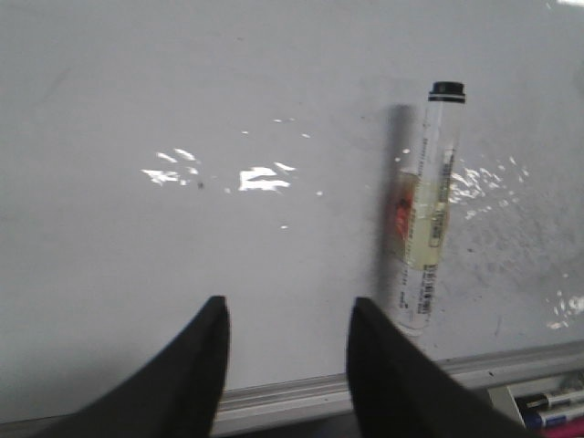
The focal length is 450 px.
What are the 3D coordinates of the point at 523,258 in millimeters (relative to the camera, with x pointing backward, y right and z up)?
(-257, 131, -33)

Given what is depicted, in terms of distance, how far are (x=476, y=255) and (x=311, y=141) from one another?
0.12 metres

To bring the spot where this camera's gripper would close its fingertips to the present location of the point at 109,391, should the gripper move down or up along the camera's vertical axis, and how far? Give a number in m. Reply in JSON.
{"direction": "down", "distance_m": 0.039}

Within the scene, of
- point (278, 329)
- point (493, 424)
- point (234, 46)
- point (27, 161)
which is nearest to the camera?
point (493, 424)

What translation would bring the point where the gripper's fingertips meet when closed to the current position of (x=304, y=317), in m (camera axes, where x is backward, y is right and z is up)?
(-0.086, 0.006, -0.019)

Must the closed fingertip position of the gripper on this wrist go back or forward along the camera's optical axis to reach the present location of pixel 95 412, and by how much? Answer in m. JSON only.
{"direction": "back", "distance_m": 0.051}

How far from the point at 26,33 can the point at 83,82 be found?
0.84 inches

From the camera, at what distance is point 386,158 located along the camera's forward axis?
0.21 m

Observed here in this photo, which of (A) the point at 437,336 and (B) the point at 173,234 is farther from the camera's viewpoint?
(A) the point at 437,336

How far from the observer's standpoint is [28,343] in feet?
0.52

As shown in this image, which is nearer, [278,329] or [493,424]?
[493,424]

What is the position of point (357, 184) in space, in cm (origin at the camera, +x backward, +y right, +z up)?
(-20.3, 2.9, 0.7)

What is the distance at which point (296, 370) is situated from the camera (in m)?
0.20

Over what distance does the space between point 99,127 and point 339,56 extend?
3.91 inches

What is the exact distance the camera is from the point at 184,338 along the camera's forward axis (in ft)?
0.29

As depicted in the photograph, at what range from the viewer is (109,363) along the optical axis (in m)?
0.17

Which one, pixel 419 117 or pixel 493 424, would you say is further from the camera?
pixel 419 117

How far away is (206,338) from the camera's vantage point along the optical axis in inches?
3.50

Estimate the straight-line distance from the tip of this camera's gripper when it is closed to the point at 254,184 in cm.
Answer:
7.9

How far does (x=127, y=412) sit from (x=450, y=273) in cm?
20.0

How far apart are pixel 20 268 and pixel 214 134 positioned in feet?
0.27

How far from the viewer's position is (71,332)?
0.16 meters

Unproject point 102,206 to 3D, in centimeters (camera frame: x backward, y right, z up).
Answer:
(-16.1, -6.8, -0.2)

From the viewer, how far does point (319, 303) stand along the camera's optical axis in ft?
0.67

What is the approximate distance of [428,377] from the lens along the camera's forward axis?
0.08 m

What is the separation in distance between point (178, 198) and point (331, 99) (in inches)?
3.01

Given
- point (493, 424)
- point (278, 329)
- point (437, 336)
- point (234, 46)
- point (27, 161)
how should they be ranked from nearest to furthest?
point (493, 424)
point (27, 161)
point (234, 46)
point (278, 329)
point (437, 336)
